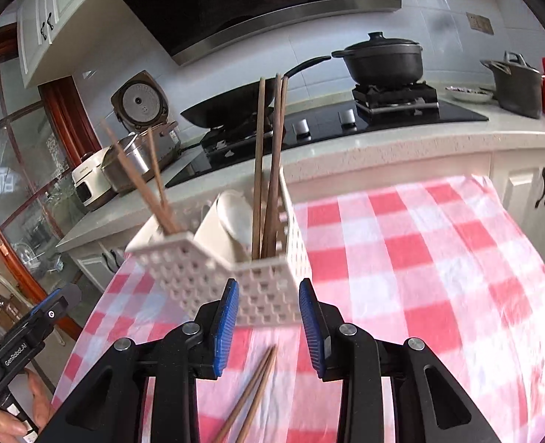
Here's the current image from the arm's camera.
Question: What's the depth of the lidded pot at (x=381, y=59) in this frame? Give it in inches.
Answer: 15.6 in

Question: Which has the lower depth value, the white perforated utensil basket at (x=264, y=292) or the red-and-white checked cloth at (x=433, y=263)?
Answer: the white perforated utensil basket

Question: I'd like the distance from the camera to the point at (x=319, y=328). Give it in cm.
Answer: 7.7 cm

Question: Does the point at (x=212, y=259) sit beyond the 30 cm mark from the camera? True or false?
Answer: false

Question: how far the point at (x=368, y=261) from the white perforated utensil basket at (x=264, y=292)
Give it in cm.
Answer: 15.0 cm

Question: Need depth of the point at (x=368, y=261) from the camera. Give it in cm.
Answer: 26.8 cm

